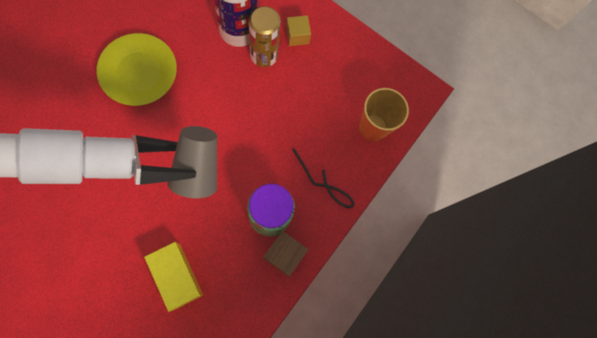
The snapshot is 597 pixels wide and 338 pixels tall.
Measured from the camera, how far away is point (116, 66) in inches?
36.33

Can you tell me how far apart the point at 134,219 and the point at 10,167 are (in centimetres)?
28.5

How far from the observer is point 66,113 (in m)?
0.900

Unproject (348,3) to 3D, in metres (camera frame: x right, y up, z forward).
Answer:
(0.187, 0.621, 1.860)

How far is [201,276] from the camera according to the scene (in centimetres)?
85.1

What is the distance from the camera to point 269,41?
2.785ft

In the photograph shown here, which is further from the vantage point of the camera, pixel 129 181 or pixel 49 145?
pixel 129 181

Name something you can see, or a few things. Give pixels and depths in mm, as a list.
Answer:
- block (173,276): 796 mm
- cube (285,253): 817 mm
- can (264,36): 829 mm
- jar (270,209): 770 mm

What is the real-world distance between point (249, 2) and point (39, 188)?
0.487 meters

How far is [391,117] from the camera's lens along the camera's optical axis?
2.974 feet

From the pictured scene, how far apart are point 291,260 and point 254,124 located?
0.869 ft

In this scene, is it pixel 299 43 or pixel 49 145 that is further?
pixel 299 43

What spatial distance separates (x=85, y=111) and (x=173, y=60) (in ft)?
0.608

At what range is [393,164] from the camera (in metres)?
0.924

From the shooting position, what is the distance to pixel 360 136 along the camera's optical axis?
3.056ft

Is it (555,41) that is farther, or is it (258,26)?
(555,41)

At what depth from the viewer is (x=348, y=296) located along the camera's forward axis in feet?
5.278

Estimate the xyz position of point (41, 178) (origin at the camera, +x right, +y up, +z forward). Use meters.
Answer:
(-0.321, -0.012, 0.617)
